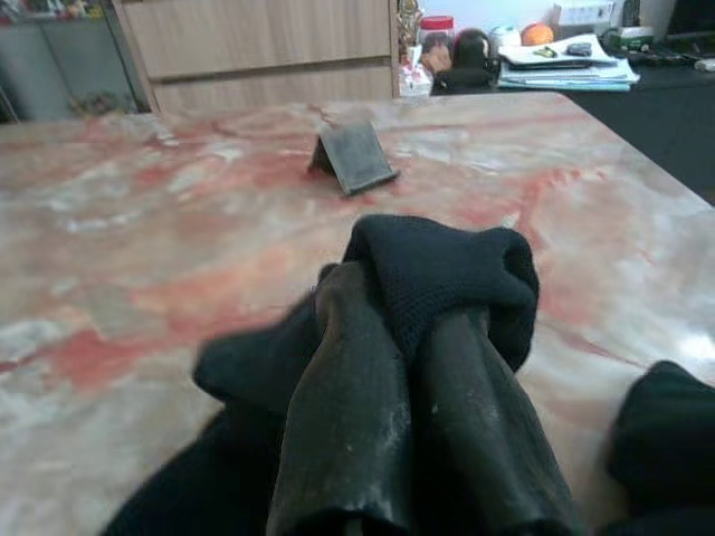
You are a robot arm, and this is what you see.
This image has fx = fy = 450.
* **depth of the spot at (113, 370) (centimetres):** 24.7
* **the spot at (301, 197) distance from lens (centimetres):** 40.8
* **lens-to-spot at (171, 321) distance (centimetres):** 27.8
